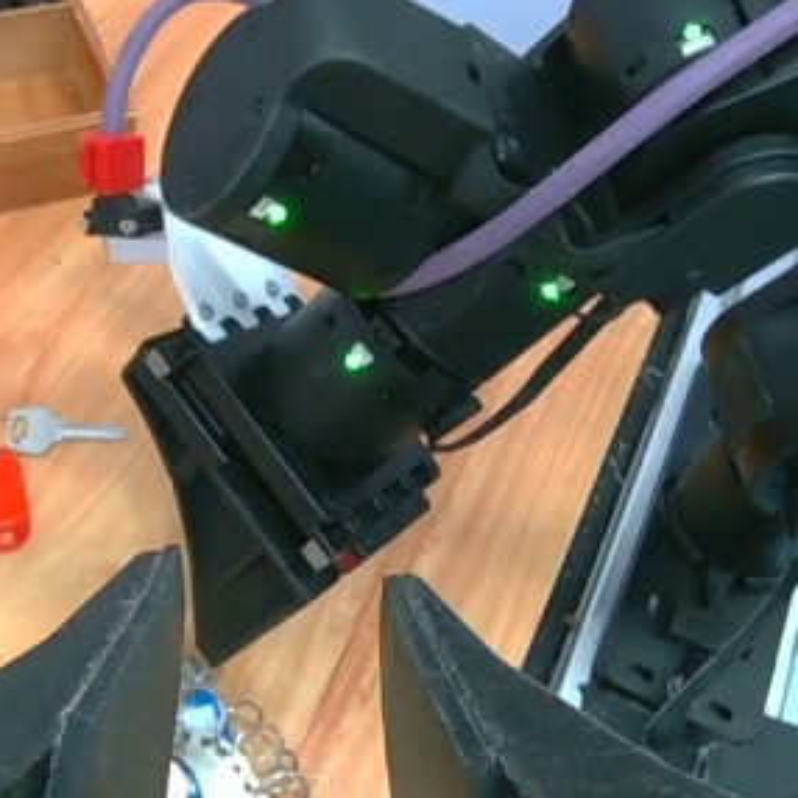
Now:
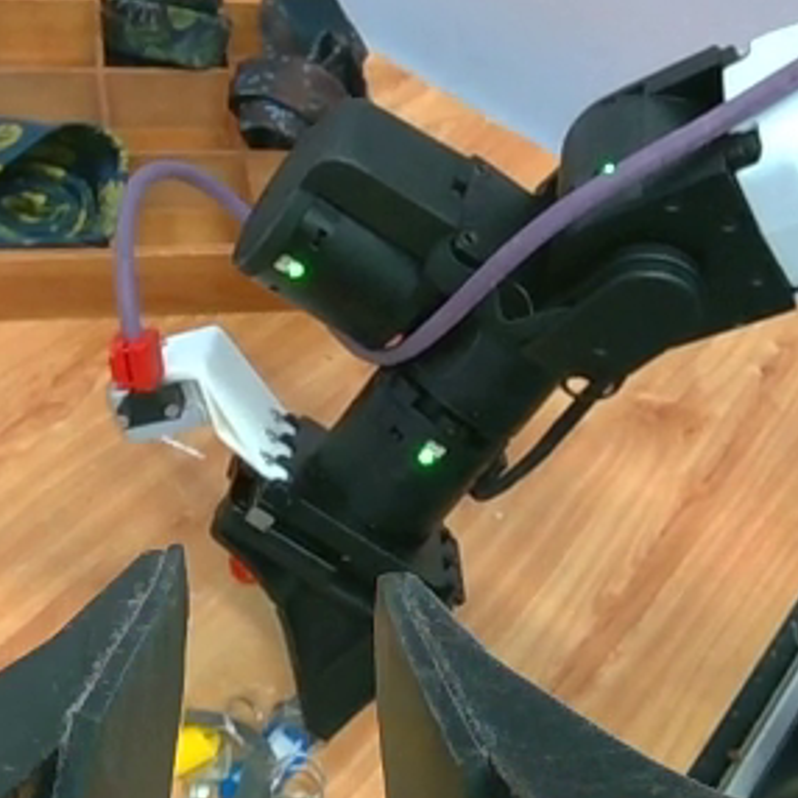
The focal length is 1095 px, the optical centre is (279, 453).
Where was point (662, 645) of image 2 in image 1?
[480, 519]
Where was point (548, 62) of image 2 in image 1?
out of view
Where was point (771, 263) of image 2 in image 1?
moved
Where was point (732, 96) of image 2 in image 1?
moved
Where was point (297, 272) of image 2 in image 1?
moved
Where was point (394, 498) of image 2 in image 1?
moved
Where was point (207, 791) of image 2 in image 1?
out of view
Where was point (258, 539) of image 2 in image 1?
moved
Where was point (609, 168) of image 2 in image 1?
moved
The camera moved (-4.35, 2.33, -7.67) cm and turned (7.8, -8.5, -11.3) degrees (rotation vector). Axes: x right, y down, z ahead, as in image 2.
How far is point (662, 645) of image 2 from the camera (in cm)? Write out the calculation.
Match in image 1: (480, 519)
Lens distortion: small
Corrected for the turn = (480, 519) rotated by (-7.8, 8.5, 11.3) degrees = (626, 733)
Disparity in y = 733 − 645 = 88 px
Pixels from centre = 733 − 453 = 280 px
Depth = (focal length × move down − pixels from centre × move ahead) ÷ disparity = (1095 × 2.33 − 280 × (-7.67)) ÷ 88 = (2551.35 − (-2147.6)) ÷ 88 = 4698.95 ÷ 88 = 53.4 cm
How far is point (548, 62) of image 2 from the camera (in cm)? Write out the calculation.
Match in image 1: out of view, so can't triangulate
Depth ≈ 80.5 cm
